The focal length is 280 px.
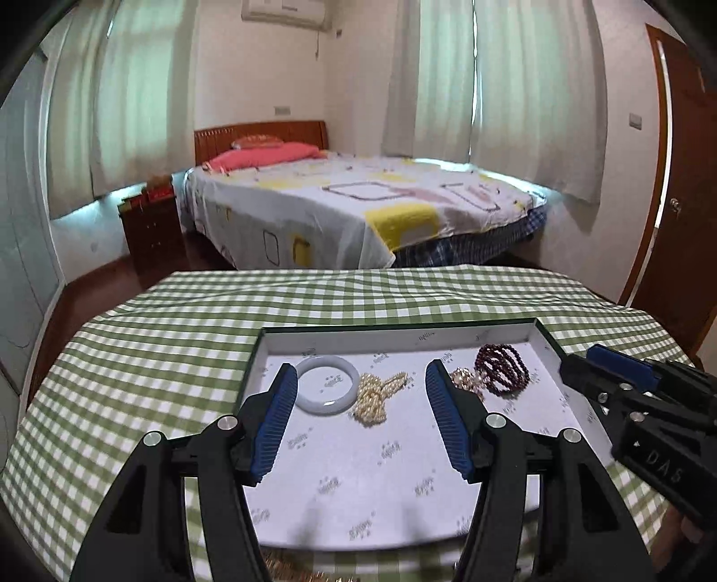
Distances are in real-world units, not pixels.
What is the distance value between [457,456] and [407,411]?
0.171m

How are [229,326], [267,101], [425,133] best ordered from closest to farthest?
[229,326]
[425,133]
[267,101]

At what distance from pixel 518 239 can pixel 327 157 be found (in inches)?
63.69

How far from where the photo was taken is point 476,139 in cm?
148.4

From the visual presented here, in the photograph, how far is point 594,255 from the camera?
1.221 metres

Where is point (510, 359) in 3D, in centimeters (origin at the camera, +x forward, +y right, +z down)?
(27.3, 16.6, 6.7)

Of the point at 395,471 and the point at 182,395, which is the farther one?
the point at 182,395

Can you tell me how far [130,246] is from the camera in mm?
1397

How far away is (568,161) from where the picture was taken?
1.085m

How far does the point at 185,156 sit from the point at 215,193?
0.989m

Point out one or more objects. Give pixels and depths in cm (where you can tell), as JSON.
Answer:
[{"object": "white jade bangle", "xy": [328, 390]}, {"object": "dark nightstand", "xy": [153, 233], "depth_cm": 149.6}, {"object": "shallow white-lined tray", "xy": [403, 331], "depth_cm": 29.0}, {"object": "bed", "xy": [359, 201], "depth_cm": 61.6}, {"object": "dark red bead bracelet", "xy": [502, 368]}, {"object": "green-and-white checked tablecloth", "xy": [179, 357], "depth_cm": 27.4}]

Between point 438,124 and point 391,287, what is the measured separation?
170.0 centimetres

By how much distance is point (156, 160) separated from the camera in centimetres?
147.3

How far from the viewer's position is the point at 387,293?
1.389ft

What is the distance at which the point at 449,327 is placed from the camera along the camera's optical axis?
11.57 inches

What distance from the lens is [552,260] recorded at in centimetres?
145.6

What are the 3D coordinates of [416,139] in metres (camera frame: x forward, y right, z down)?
(1.738, 0.390, -1.172)

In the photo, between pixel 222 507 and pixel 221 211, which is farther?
pixel 221 211
